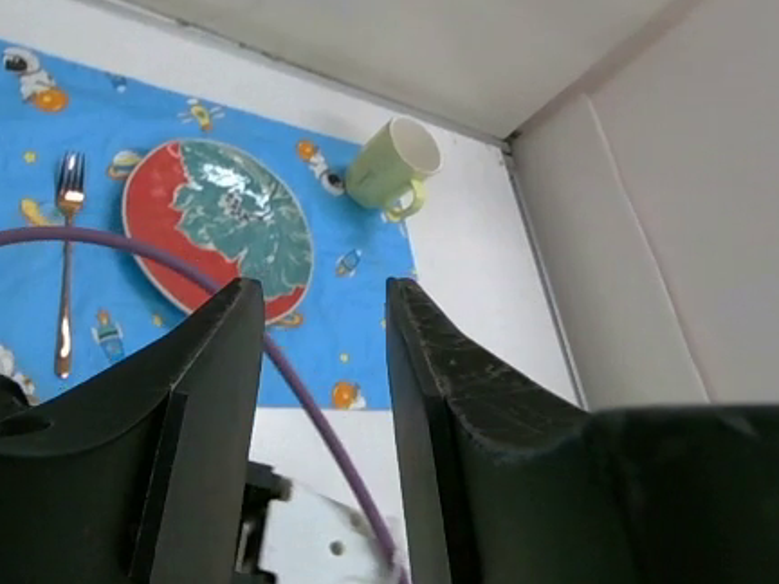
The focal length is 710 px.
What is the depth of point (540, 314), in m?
1.023
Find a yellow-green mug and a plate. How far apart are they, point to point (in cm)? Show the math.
Yellow-green mug: pixel (392, 166), depth ≈ 82.5 cm
Plate: pixel (201, 200), depth ≈ 73.9 cm
Gap across the image ≈ 20.9 cm
Depth gap = 82.5 - 73.9 = 8.6 cm
Distance = √(gap across the image² + depth gap²) = √(20.9² + 8.6²) = 22.6 cm
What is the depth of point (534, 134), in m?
1.211
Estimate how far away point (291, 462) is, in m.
0.667
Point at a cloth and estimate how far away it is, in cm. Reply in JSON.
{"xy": [15, 107], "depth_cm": 66.8}
